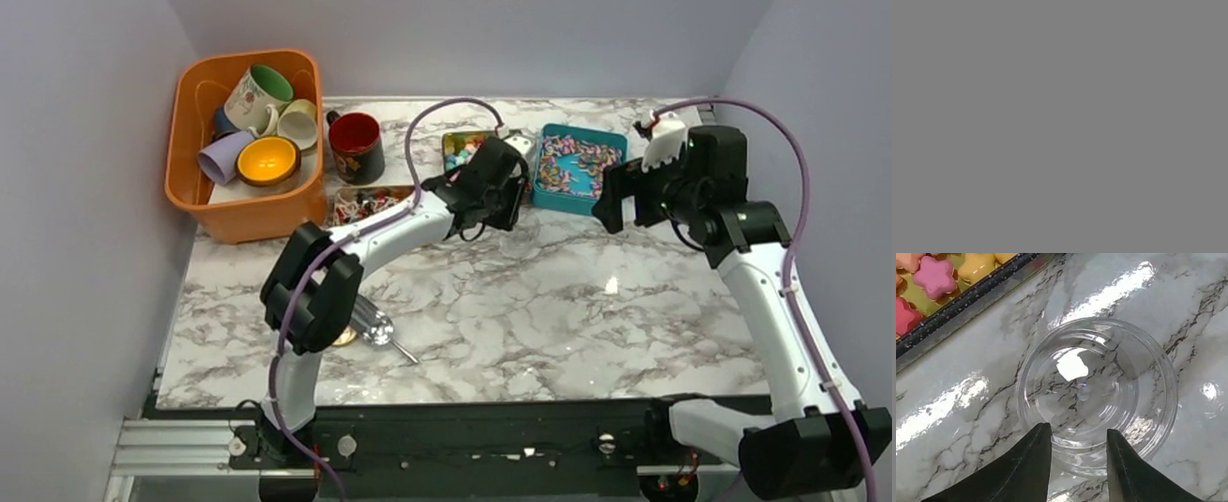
Report the depth value at the point at <1138, 336>. Use cm. Number only.
24.8
Can you tell how far the cup at <1098, 392> is from the camera (cm)? Number only.
24.6
Is the point at <959, 291> farther from the camera than the point at <973, 299>, or is it the other way around?
point at <959, 291>
i need the depth for the point at <1189, 458>
Use cm. Number only.
25.3
How far is the point at <1221, 380> from where the picture was taken (cm)? Number only.
25.4
How far away from the viewer does the point at <1025, 270> sit (cm)? Number only.
21.2
